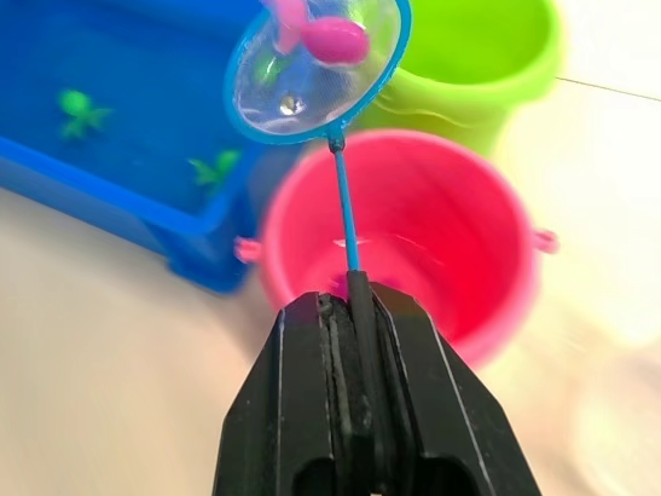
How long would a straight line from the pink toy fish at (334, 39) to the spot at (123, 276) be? 204 mm
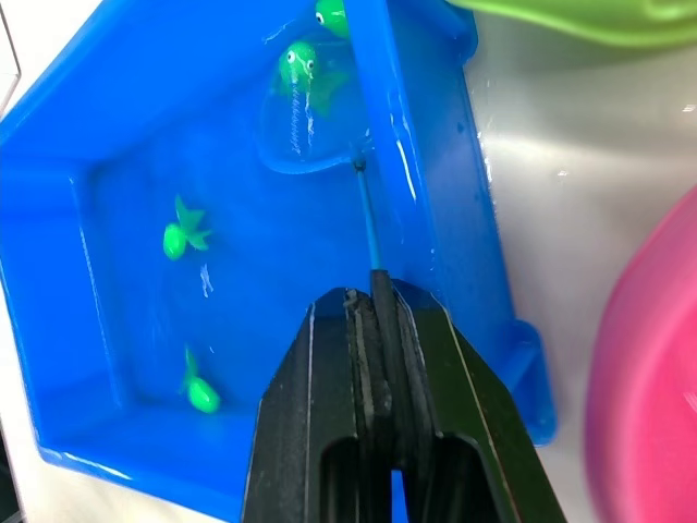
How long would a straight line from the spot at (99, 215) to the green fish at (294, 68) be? 199 mm
